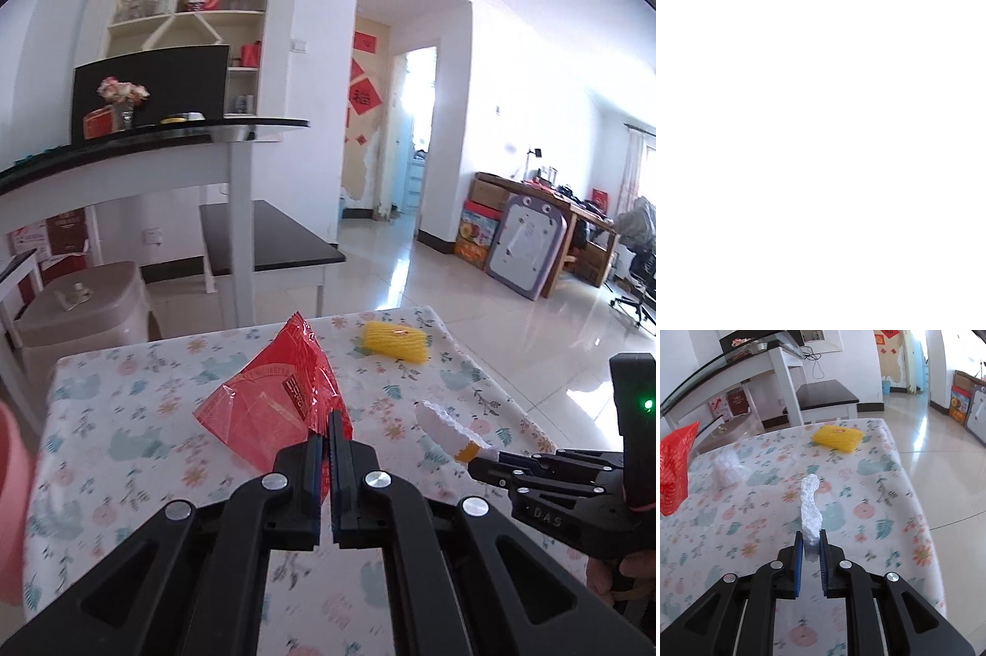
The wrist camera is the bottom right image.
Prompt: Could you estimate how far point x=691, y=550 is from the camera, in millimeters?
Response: About 150 mm

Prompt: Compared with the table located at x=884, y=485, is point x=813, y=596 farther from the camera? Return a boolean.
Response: False

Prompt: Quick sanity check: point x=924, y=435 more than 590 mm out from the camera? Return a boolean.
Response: True

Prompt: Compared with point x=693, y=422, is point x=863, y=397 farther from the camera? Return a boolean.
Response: True

